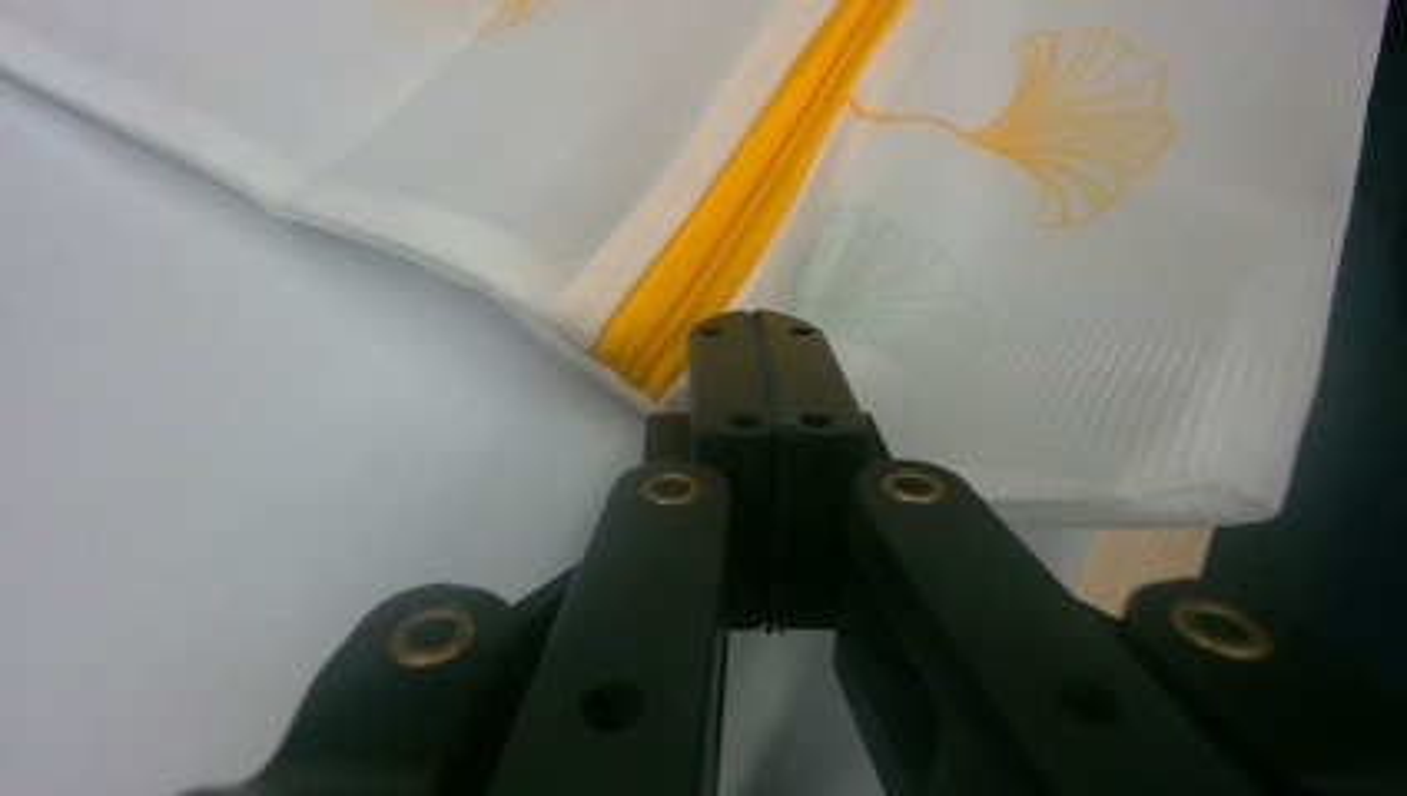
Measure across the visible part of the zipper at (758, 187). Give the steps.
Actual size ≈ 1.4 cm
Opposite edges: (724, 163), (788, 209)
Size in pixels = √((788 − 724)² + (209 − 163)²) = 79 px
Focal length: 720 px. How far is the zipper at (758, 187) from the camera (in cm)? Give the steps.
Depth = focal length × actual size / size in pixels = 720 × 1.4 / 79 = 12.8 cm
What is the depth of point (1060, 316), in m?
0.120
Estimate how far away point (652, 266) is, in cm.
11.6
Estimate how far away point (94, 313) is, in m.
0.127
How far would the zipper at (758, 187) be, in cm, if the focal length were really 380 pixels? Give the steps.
Depth = focal length × actual size / size in pixels = 380 × 1.4 / 79 = 6.7 cm
